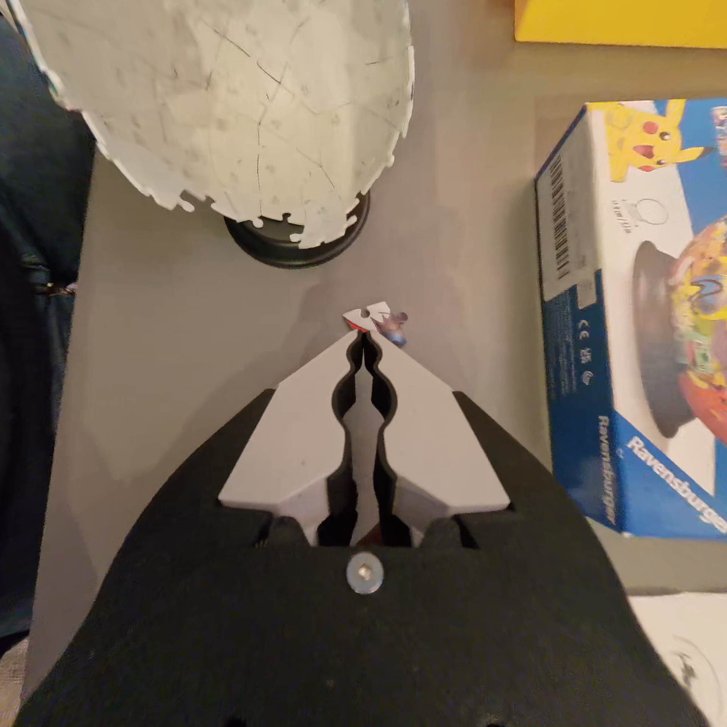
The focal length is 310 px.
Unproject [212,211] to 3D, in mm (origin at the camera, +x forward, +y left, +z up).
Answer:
(190, 94, 95)

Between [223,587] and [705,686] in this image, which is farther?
[705,686]

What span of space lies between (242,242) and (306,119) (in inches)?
3.14

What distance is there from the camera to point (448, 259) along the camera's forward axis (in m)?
0.184

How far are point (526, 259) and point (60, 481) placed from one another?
0.970ft

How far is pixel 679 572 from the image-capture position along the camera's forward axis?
158mm

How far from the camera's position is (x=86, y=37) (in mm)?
112

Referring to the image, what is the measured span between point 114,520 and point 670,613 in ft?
0.966

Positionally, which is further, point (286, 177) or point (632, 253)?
point (286, 177)

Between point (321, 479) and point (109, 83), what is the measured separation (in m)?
0.175

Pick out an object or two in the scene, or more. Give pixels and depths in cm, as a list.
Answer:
- ball (236,110): 17.0 cm
- round black stand (293,248): 17.7 cm

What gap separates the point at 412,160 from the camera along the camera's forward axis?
19.3 cm

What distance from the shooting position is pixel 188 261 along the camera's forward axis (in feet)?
0.612

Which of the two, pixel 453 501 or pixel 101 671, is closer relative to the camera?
pixel 101 671

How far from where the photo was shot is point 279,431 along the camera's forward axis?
8.1 centimetres

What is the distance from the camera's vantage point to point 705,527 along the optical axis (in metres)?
0.116

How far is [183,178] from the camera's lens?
0.152m

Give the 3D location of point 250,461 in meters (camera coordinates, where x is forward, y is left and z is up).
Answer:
(0.073, 0.027, -0.023)
